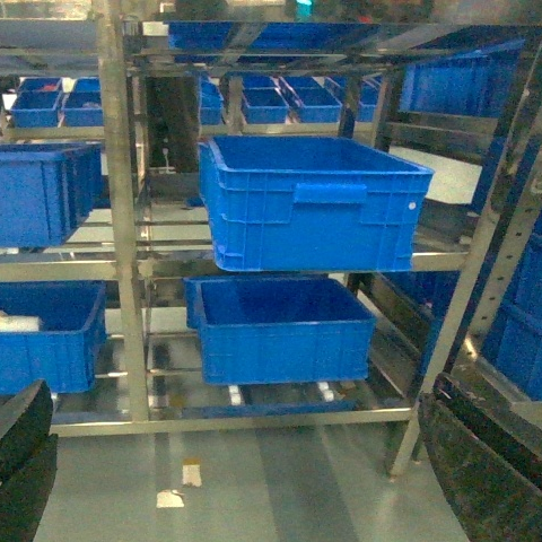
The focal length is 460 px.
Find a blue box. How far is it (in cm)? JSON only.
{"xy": [271, 330], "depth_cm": 107.5}
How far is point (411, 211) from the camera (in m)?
0.693
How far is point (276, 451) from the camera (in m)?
1.278
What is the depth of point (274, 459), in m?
1.255
